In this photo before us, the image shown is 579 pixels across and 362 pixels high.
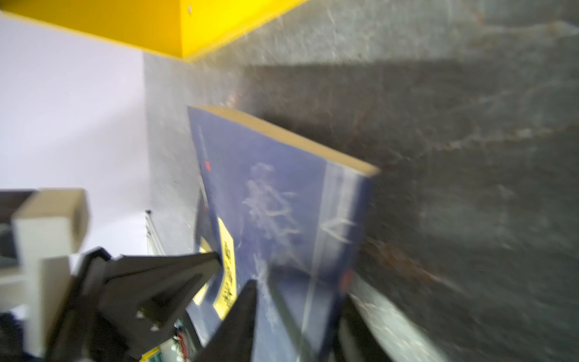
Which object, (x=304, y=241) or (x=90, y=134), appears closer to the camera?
(x=304, y=241)

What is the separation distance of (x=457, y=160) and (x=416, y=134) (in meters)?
0.016

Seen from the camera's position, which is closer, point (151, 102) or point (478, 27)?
point (478, 27)

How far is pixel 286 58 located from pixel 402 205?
0.339 feet

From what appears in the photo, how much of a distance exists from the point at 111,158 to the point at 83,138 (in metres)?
0.059

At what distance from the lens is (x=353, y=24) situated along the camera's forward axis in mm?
91

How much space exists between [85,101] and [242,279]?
0.537m

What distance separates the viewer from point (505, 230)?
0.210 feet

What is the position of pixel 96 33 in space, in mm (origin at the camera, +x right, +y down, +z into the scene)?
(-172, -123, 180)

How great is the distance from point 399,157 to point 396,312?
6.6cm

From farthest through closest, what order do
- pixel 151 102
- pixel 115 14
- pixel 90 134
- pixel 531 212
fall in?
pixel 90 134
pixel 151 102
pixel 115 14
pixel 531 212

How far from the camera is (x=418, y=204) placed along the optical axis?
0.267 feet

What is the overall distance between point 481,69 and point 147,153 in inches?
24.71

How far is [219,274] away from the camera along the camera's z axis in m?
0.195

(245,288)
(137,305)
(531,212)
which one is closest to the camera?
(531,212)

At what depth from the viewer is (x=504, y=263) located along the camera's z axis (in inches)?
2.57

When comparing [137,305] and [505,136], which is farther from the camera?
[137,305]

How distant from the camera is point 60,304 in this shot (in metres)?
0.147

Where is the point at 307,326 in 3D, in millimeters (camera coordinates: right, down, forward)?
(8, 55, 84)

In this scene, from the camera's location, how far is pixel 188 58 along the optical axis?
0.229 meters

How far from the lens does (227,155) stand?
11.9cm

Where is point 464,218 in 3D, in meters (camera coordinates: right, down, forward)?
(0.062, 0.012, 0.071)

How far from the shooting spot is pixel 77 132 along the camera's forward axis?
44.0 centimetres
